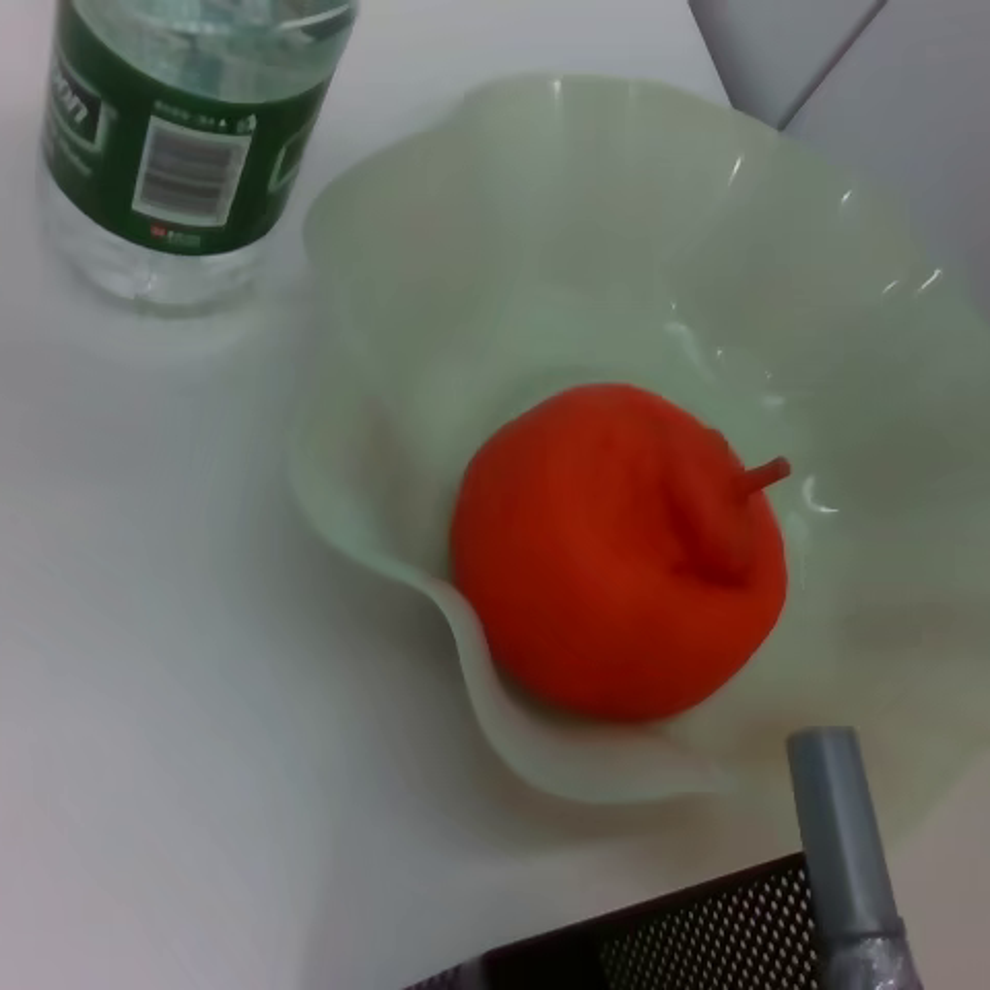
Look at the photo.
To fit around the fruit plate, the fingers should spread 20.2 centimeters.
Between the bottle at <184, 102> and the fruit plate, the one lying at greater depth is the fruit plate.
